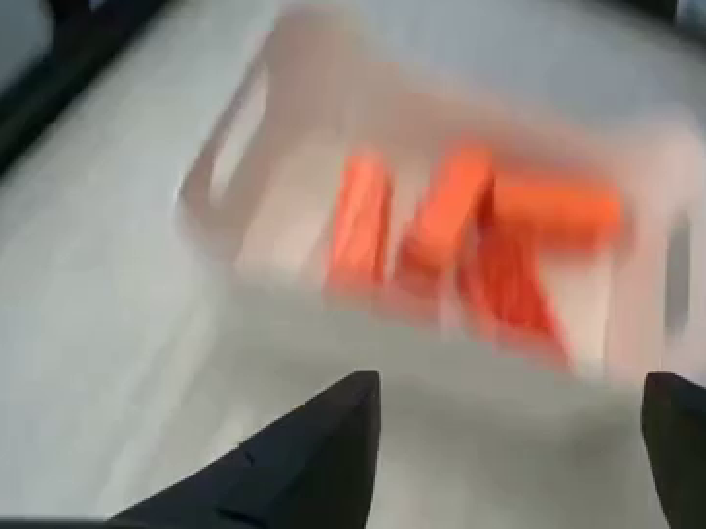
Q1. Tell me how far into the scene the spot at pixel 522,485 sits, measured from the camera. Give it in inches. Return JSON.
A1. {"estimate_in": 10.1}

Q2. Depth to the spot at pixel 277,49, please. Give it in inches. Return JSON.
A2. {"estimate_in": 11.2}

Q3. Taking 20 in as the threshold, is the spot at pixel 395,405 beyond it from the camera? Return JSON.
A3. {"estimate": false}

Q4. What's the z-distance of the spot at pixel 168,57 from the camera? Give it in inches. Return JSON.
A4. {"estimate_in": 14.0}

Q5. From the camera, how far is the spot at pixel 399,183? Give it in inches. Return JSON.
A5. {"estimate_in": 12.9}

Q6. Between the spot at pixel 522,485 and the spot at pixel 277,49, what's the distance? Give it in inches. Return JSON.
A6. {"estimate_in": 8.5}

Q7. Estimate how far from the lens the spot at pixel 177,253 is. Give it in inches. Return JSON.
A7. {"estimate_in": 11.7}

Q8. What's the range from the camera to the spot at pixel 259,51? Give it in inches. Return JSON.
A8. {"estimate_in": 10.8}

